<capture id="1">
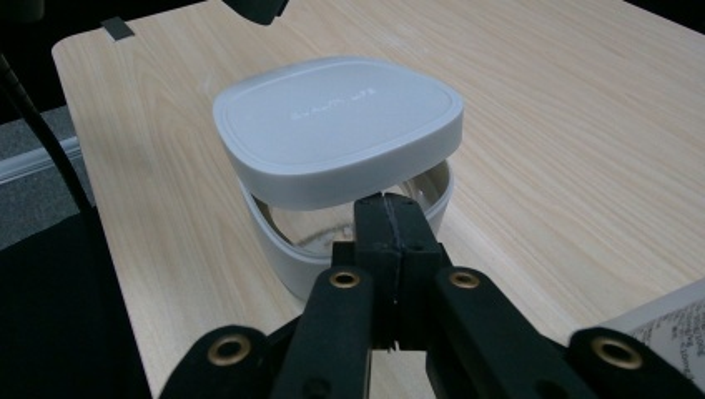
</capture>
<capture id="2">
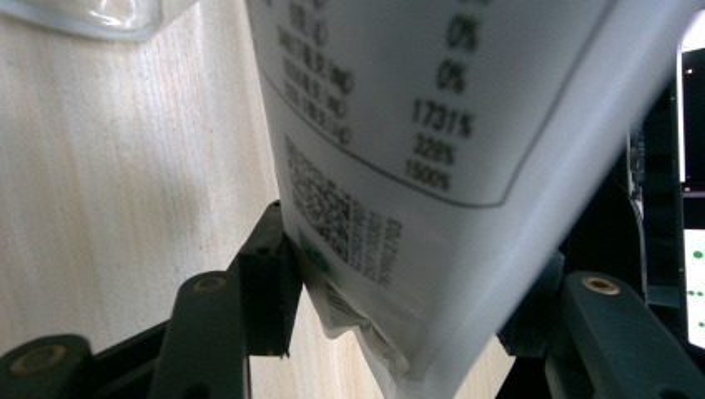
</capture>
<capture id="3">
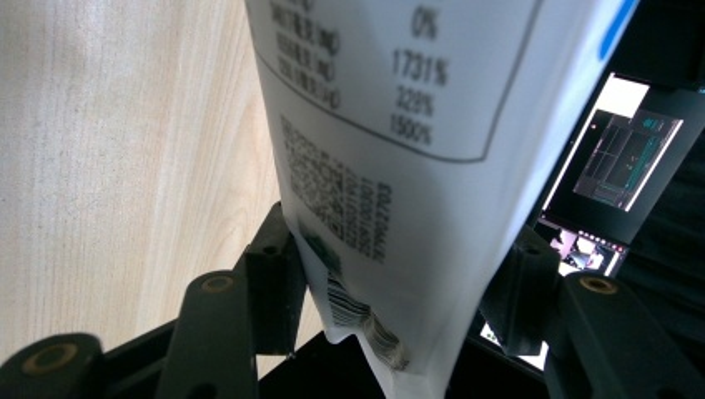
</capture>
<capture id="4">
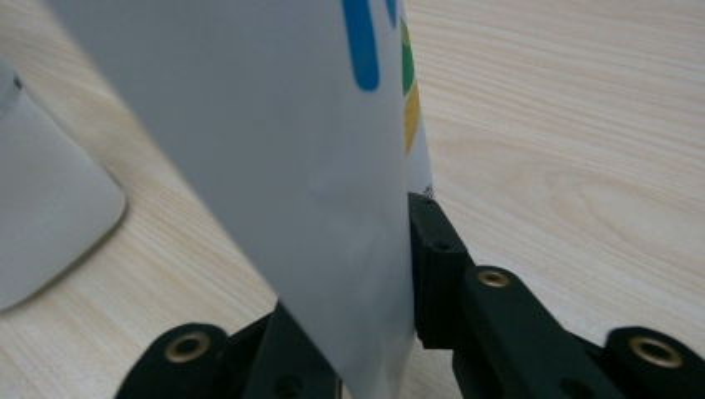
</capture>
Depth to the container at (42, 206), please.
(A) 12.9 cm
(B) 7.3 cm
A
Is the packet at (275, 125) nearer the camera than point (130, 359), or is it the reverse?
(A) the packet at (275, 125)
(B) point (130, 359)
A
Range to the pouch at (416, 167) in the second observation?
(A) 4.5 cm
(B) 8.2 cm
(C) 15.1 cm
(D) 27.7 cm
A
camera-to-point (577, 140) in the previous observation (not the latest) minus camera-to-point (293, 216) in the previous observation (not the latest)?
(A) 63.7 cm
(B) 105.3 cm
B
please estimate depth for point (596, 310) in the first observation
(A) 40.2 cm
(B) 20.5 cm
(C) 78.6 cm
B
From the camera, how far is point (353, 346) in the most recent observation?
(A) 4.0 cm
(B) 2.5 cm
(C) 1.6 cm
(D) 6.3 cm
D
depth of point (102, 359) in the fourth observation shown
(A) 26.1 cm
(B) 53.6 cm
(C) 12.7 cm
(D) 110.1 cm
C
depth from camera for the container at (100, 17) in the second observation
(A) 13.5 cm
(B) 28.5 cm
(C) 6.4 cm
A
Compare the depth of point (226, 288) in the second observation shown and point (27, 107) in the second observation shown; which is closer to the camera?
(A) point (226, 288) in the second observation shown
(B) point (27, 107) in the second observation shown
A
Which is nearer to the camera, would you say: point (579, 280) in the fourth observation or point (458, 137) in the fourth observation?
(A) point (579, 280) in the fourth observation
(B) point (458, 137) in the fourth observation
A
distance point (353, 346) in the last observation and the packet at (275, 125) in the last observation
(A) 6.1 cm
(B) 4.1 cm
B
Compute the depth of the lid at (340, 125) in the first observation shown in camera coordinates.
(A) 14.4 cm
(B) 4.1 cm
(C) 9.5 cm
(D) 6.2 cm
C
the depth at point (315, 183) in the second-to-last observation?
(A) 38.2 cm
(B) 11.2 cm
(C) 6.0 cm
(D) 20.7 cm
C
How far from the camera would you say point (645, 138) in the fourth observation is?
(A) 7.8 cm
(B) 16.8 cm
B
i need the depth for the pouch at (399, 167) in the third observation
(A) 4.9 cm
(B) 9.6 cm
A
